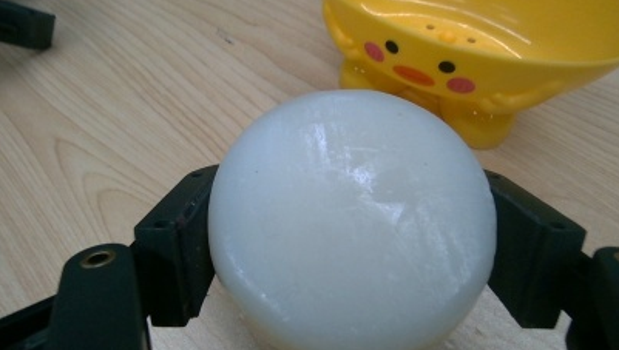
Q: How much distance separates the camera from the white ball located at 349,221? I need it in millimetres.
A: 68
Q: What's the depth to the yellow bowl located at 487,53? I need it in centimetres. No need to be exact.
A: 11
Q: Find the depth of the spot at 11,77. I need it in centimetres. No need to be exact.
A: 20
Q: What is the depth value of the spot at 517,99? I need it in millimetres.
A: 119
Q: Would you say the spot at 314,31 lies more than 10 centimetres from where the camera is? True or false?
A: True
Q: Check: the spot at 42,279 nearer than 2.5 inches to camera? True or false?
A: False
